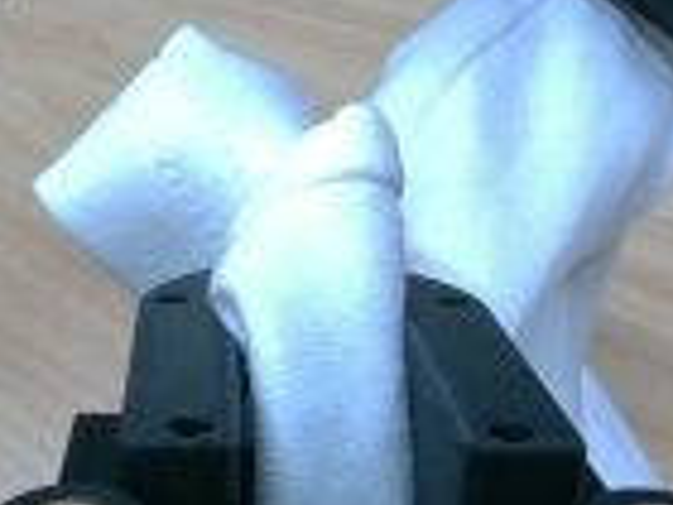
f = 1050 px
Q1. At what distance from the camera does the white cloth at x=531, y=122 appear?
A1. About 149mm.

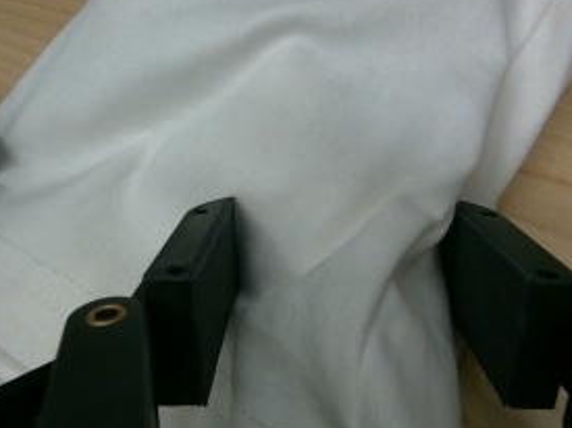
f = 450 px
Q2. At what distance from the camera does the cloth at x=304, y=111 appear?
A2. About 98mm.

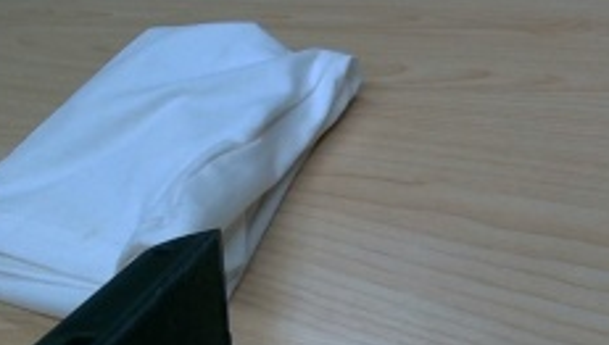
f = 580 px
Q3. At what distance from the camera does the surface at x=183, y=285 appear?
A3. About 85mm.

